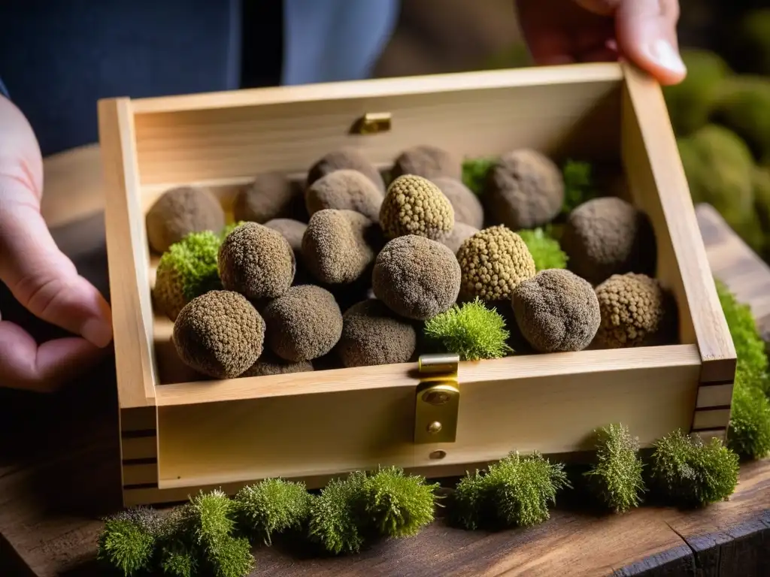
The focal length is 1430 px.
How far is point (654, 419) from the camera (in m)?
0.62
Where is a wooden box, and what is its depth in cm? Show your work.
Location: (385, 395)
Endpoints: (113, 308), (704, 257)
Apparent size = sqrt((704 - 113)**2 + (308 - 257)**2) = 593 px
Actual size ~ 25.7 cm
Distance = focal length * actual size / apparent size = 1430 * 25.7 / 593 = 62.0 cm
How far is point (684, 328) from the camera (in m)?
0.62
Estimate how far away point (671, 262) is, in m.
0.65
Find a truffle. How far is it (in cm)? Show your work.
Location: (608, 239)
Endpoints: (562, 236), (654, 243)
Apparent size = sqrt((654 - 562)**2 + (243 - 236)**2) = 92 px
Actual size ~ 4.3 cm
Distance = focal length * actual size / apparent size = 1430 * 4.3 / 92 = 66.8 cm
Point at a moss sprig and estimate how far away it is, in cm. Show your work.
Location: (616, 469)
Endpoints: (613, 423), (619, 512)
Apparent size = sqrt((619 - 613)**2 + (512 - 423)**2) = 89 px
Actual size ~ 3.8 cm
Distance = focal length * actual size / apparent size = 1430 * 3.8 / 89 = 61.1 cm
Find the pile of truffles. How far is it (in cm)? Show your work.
Location: (396, 264)
Endpoints: (158, 271), (654, 252)
Apparent size = sqrt((654 - 158)**2 + (271 - 252)**2) = 496 px
Actual size ~ 21.7 cm
Distance = focal length * actual size / apparent size = 1430 * 21.7 / 496 = 62.6 cm
